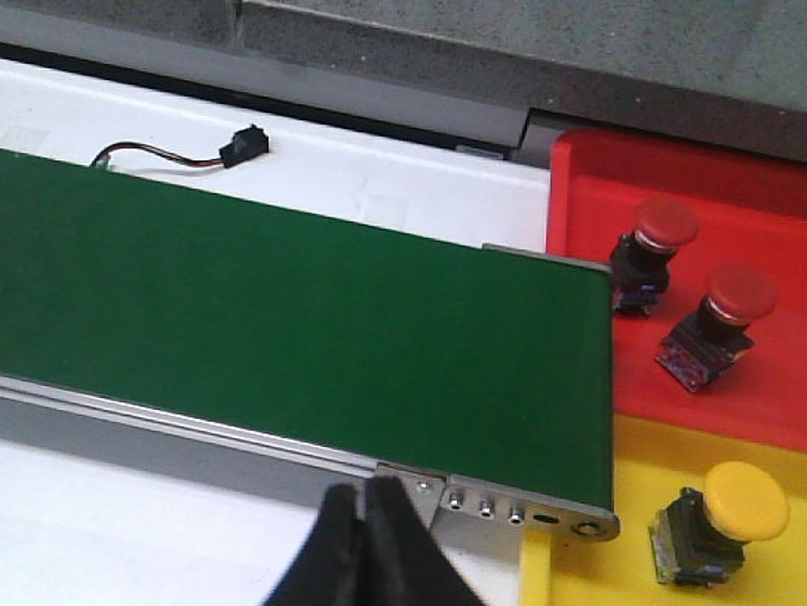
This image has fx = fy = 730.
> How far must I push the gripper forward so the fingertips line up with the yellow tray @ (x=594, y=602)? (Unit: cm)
20.9
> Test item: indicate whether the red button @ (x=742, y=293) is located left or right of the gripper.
right
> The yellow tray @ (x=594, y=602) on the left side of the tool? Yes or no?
No.
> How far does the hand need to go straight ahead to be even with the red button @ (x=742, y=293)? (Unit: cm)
29.3
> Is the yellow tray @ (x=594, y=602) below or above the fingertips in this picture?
Below.
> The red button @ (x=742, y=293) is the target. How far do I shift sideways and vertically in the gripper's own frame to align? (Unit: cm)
20.7 right / 4.8 down
